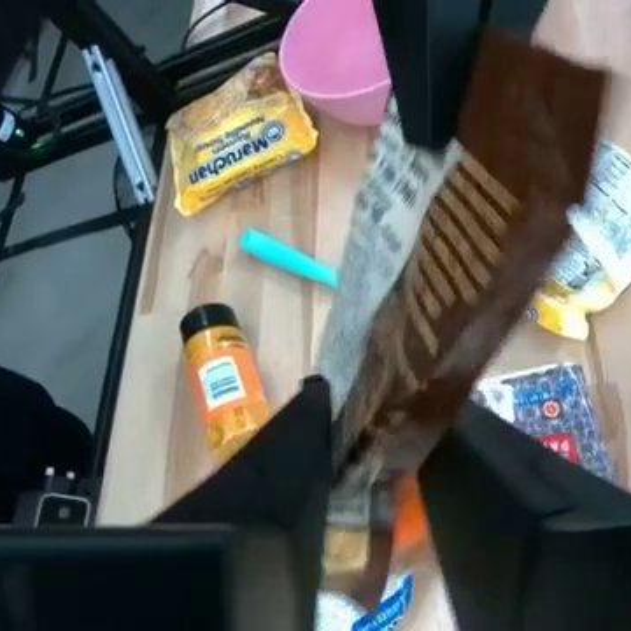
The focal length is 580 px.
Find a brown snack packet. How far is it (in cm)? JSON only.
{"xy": [458, 237], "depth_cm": 7.6}
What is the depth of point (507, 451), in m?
0.077
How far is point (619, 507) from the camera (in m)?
0.062
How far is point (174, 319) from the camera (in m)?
0.496
